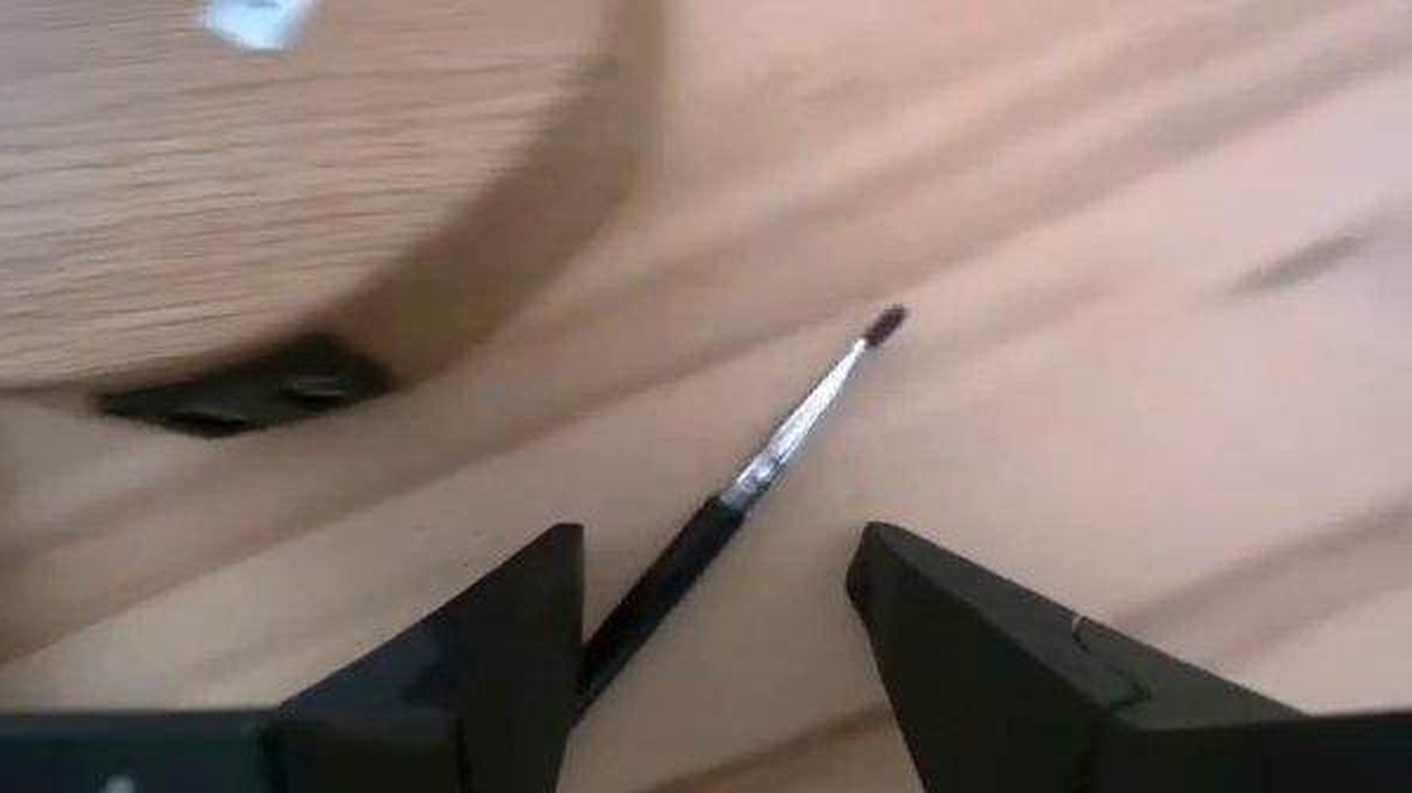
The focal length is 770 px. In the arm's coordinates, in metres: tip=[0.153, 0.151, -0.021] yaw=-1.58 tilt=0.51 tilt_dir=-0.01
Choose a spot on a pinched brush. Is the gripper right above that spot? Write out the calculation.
Pinched brush: at (695, 546)
Where the gripper would land: (733, 564)
Error right in the picture ≈ -0.005 m
Error up in the picture ≈ 0.003 m
Picture right, in the arm's axes = (cos(yaw), sin(yaw)) = (cos(-1.58), sin(-1.58)) = (-0.009, -1.000)
Picture up, in the arm's axes = (-sin(yaw), cos(yaw)) = (1.000, -0.009)
Move = error right × picture right + error up × picture up = -0.005 × (-0.009, -1.000) + 0.003 × (1.000, -0.009) = (0.003, 0.005) m
Target = tip + move = (0.153, 0.151) + (0.003, 0.005) = (0.156, 0.156) m
Distance to move = √(0.003² + 0.005²) = 0.006 m
Lined up (within 0.02 m)? 0.006 < 0.02, so yes
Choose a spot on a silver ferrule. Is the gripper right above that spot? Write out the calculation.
Silver ferrule: at (747, 487)
Where the gripper would land: (733, 564)
Error right in the picture ≈ 0.002 m
Error up in the picture ≈ 0.011 m
Picture right, in the arm's axes = (cos(yaw), sin(yaw)) = (cos(-1.58), sin(-1.58)) = (-0.009, -1.000)
Picture up, in the arm's axes = (-sin(yaw), cos(yaw)) = (1.000, -0.009)
Move = error right × picture right + error up × picture up = 0.002 × (-0.009, -1.000) + 0.011 × (1.000, -0.009) = (0.011, -0.002) m
Target = tip + move = (0.153, 0.151) + (0.011, -0.002) = (0.164, 0.149) m
Distance to move = √(0.011² + (-0.002)²) = 0.011 m
Lined up (within 0.02 m)? 0.011 < 0.02, so yes
